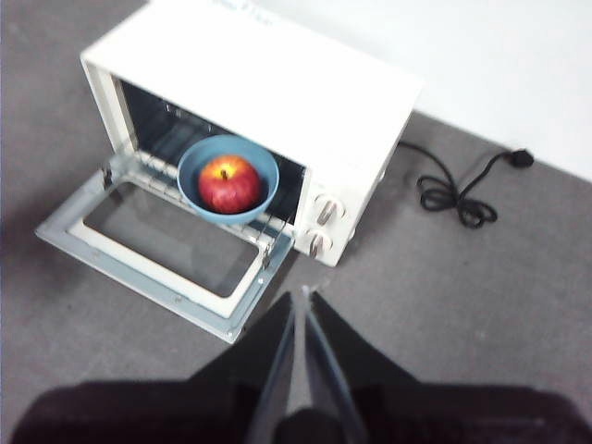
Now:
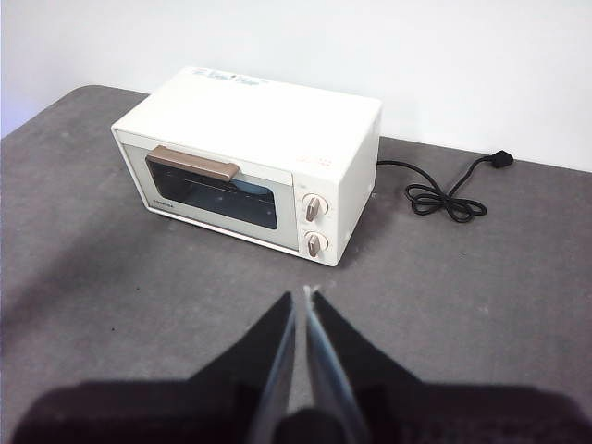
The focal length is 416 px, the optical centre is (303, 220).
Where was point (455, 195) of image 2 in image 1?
[468, 195]
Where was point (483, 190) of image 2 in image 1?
[497, 190]
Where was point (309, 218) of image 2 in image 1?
[320, 223]
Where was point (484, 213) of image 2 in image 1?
[494, 219]
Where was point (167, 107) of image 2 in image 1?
[157, 40]
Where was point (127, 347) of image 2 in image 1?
[84, 331]
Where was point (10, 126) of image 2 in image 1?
out of view
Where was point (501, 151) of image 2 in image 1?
[524, 150]
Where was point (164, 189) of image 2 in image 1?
[142, 141]
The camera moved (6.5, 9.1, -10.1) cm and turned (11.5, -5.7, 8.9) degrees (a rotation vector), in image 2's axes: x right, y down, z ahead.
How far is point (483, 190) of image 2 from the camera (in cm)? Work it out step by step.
Match in image 1: (497, 190)
Lens distortion: small
Corrected for the turn = (497, 190) rotated by (-11.5, 5.7, -8.9) degrees = (549, 239)
Disparity in x = 549 - 483 = 66 px
Pixels from centre = 549 - 303 = 246 px
Depth = (focal length * move right - pixels from centre * move ahead) / disparity = (416 * 6.5 - 246 * (-10.1)) / 66 = (2704 - (-2484.6)) / 66 = 5188.6 / 66 = 78.6 cm
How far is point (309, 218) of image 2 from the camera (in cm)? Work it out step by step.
Match in image 1: (320, 223)
Lens distortion: small
Corrected for the turn = (320, 223) rotated by (-11.5, 5.7, -8.9) degrees = (369, 302)
Disparity in y = 302 - 218 = 84 px
Pixels from centre = 302 - 220 = 82 px
Depth = (focal length * move down - pixels from centre * move ahead) / disparity = (416 * 9.1 - 82 * (-10.1)) / 84 = (3785.6 - (-828.2)) / 84 = 4613.8 / 84 = 54.9 cm
